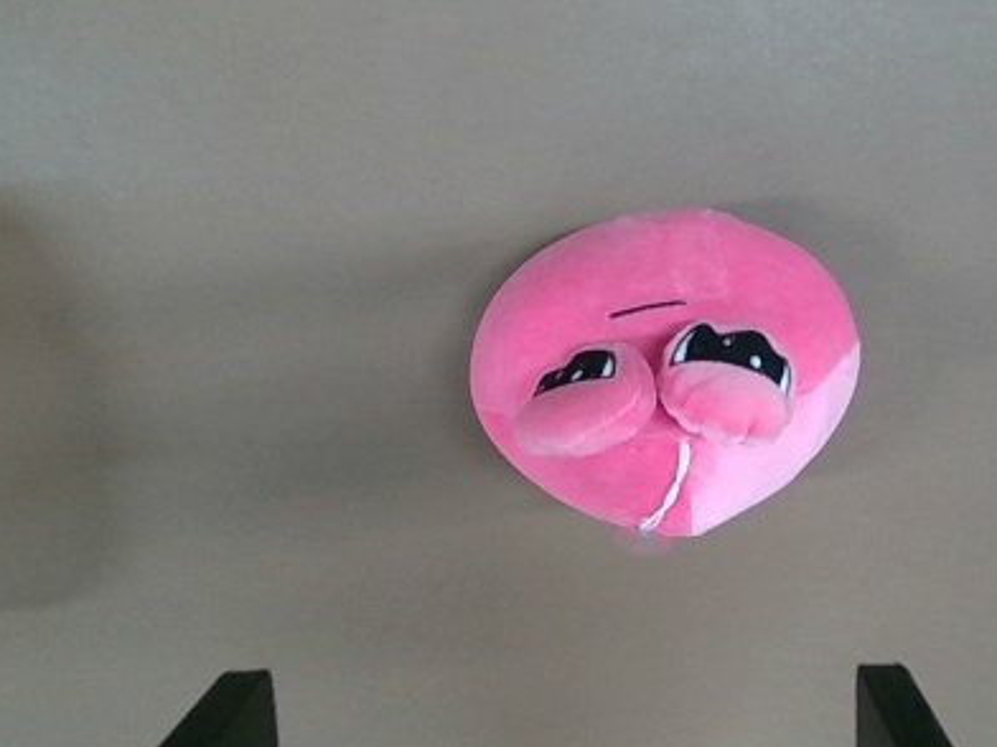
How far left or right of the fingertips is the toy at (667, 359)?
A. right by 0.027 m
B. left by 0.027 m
A.
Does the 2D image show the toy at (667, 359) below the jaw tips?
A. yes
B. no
B.
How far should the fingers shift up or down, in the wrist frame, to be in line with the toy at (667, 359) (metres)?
up by 0.020 m
